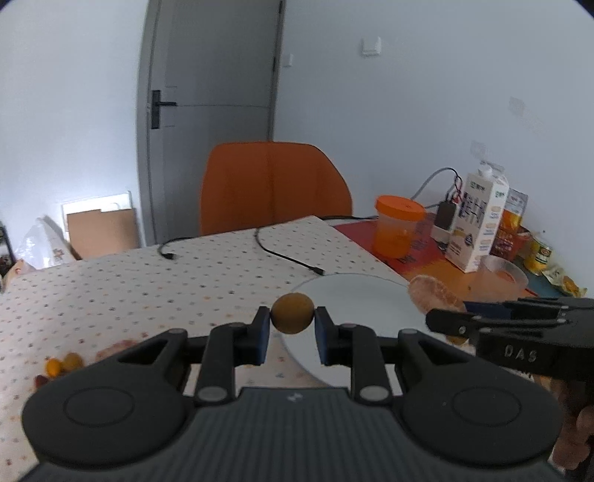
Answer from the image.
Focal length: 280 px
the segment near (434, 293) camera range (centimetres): 20.3
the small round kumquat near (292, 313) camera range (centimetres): 14.2
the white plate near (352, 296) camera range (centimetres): 36.9
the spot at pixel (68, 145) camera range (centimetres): 108.7
